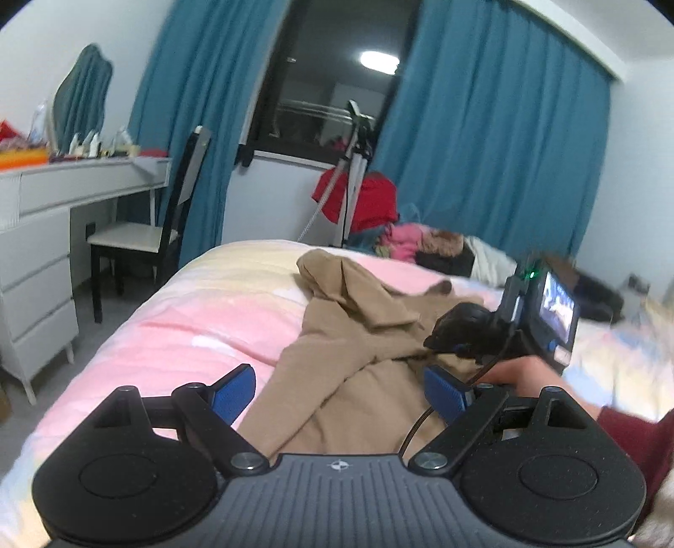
Input: How far away from the viewer does the spot at 266,269 sit? Answer in a sentence.
Output: Measured from the camera, the spot at 266,269 is 1.8 ft away.
Input: Estimate the distance that separates the pink bedspread at 190,321 and the spot at 347,49. Answer in a sentence.
Output: The straight-line distance between the pink bedspread at 190,321 and the spot at 347,49 is 6.4 ft.
Input: What's farther from the viewpoint: the spot at 312,165 or the pink bedspread at 190,321? Answer in a sentence.
Output: Comparing the pink bedspread at 190,321 and the spot at 312,165, the more distant object is the spot at 312,165.
Input: Judge whether the spot at 170,292 lies more than 3 ft away from the camera.
Output: no
